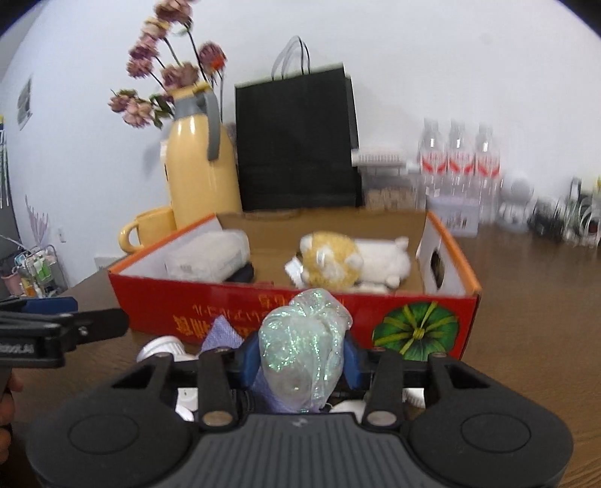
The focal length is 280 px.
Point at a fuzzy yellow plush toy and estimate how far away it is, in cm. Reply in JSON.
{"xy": [332, 261], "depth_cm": 23.6}
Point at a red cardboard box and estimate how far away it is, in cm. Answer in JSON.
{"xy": [431, 312], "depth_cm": 15.8}
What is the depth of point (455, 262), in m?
0.205
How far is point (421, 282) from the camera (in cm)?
31.2
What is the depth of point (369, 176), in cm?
48.5
